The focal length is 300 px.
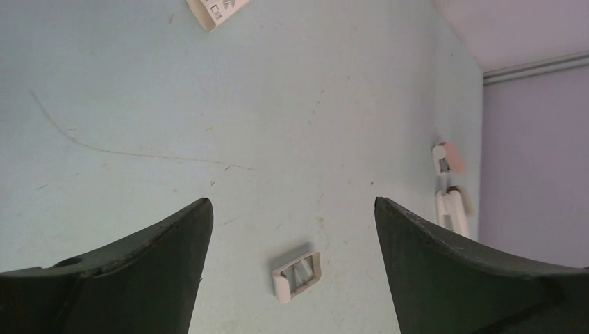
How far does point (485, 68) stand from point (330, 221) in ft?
2.36

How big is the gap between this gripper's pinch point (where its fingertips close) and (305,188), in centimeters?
18.4

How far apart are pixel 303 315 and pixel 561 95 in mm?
823

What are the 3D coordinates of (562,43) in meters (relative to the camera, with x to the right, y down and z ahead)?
(0.599, -0.279, 0.666)

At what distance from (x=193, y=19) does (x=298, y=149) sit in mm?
157

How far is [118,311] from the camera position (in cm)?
7.1

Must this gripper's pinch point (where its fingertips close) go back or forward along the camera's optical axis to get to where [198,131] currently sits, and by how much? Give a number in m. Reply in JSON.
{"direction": "forward", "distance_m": 0.098}

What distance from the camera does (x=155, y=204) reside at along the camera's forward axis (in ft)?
0.73

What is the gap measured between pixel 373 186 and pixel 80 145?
34.4cm

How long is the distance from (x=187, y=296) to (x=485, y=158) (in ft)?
2.96

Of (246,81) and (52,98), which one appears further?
(246,81)

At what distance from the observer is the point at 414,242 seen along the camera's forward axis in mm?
100

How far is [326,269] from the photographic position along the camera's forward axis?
355 mm

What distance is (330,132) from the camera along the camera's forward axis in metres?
0.36

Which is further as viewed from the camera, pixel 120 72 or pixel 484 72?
pixel 484 72

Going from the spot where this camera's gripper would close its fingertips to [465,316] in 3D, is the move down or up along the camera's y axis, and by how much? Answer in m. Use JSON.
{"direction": "down", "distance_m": 0.017}

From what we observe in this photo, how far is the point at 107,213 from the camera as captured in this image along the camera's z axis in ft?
0.66

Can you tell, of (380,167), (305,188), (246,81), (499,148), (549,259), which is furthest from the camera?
(499,148)

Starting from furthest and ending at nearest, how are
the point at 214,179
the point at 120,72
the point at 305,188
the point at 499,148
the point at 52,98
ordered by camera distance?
the point at 499,148
the point at 305,188
the point at 214,179
the point at 120,72
the point at 52,98

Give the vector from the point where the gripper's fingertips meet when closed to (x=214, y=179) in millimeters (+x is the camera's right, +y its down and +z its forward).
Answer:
(-68, -8, 107)

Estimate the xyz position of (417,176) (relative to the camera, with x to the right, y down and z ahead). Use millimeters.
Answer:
(213, 15, 521)

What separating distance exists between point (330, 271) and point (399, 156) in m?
0.22

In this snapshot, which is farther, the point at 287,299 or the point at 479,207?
the point at 479,207

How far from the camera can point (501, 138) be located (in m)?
0.79

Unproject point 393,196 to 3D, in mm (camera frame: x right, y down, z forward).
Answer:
(151, 44, 463)

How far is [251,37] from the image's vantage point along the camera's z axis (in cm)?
28.4

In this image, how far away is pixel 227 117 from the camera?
0.871 ft
